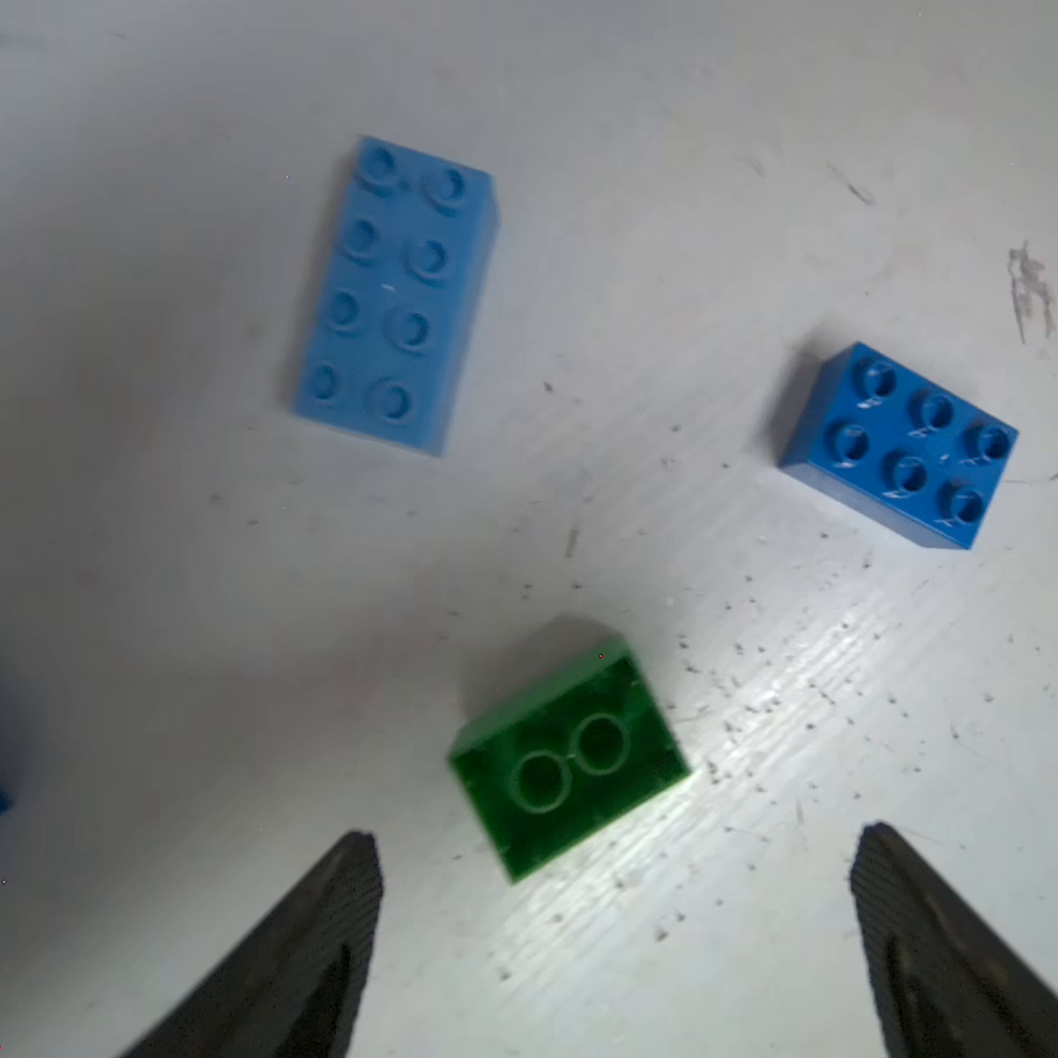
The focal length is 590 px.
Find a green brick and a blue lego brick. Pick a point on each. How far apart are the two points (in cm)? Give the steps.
Green brick: at (572, 751), depth ≈ 13.9 cm
Blue lego brick: at (420, 211), depth ≈ 14.1 cm
Gap across the image ≈ 12.5 cm
Depth gap = 14.1 - 13.9 = 0.2 cm
Distance = sqrt(gap across the image^2 + depth gap^2) = sqrt(12.5^2 + 0.2^2) = 12.5 cm
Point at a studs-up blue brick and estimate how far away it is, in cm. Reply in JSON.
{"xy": [896, 446], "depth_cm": 14.8}
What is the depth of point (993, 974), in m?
0.065
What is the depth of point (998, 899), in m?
0.168
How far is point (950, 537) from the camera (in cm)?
14.8
